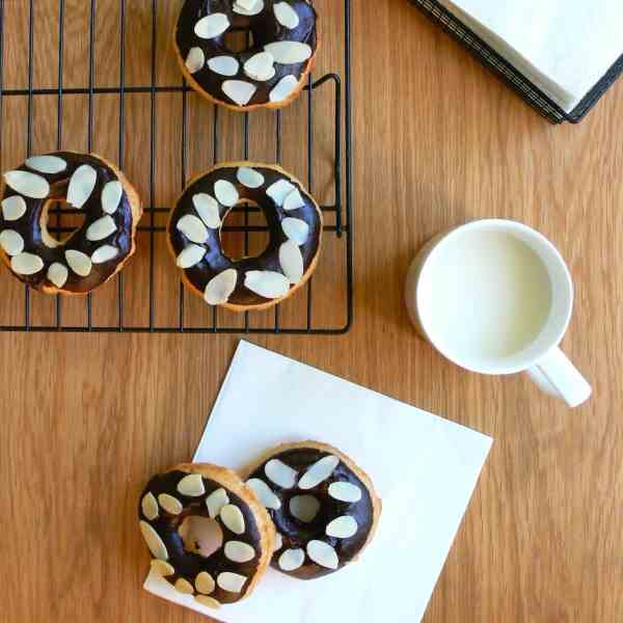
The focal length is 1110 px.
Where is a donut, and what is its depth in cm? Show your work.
Location: (245, 271)
Opposite edges: (167, 239), (321, 233)
Size in pixels = √((321 - 167)² + (239 - 233)²) = 154 px
Actual size ≈ 8.0 cm
Distance from the camera = focal length · actual size / size in pixels = 1110 · 8.0 / 154 = 57.7 cm
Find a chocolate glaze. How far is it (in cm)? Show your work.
Location: (272, 220)
Opposite edges: (172, 246), (319, 215)
Size in pixels = √((319 - 172)² + (246 - 215)²) = 150 px
Actual size ≈ 7.8 cm
Distance from the camera = focal length · actual size / size in pixels = 1110 · 7.8 / 150 = 57.7 cm
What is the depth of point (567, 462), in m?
0.633
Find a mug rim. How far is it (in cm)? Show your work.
Location: (507, 228)
Opposite edges: (465, 224), (532, 366)
Size in pixels = √((532 - 465)² + (366 - 224)²) = 157 px
Actual size ≈ 8.1 cm
Distance from the camera = focal length · actual size / size in pixels = 1110 · 8.1 / 157 = 57.3 cm
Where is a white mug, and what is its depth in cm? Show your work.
Location: (496, 304)
Opposite edges: (430, 242), (590, 391)
Size in pixels = √((590 - 430)² + (391 - 242)²) = 219 px
Actual size ≈ 11.8 cm
Distance from the camera = focal length · actual size / size in pixels = 1110 · 11.8 / 219 = 59.8 cm
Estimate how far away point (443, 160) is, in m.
0.631
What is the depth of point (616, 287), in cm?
63.0
